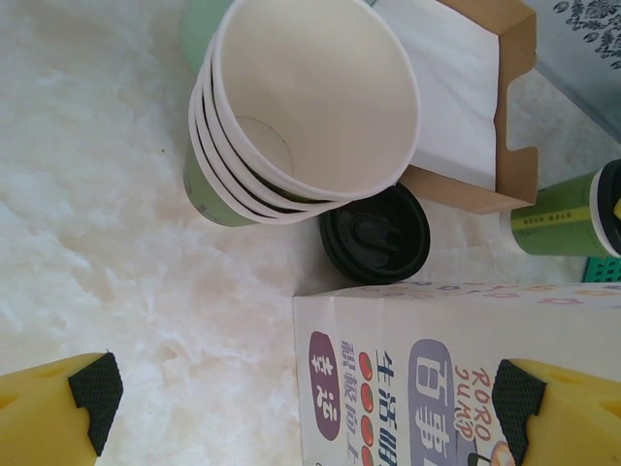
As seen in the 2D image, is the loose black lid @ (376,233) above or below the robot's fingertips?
In the 2D image, the loose black lid @ (376,233) is above the robot's fingertips.
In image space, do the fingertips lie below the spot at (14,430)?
No.
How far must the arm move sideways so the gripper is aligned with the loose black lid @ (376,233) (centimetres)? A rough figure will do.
6 cm right, more or less.
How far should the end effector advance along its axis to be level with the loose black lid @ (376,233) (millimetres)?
209 mm forward.
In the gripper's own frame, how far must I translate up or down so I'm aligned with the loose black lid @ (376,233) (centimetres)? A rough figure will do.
Shift 6 cm down.
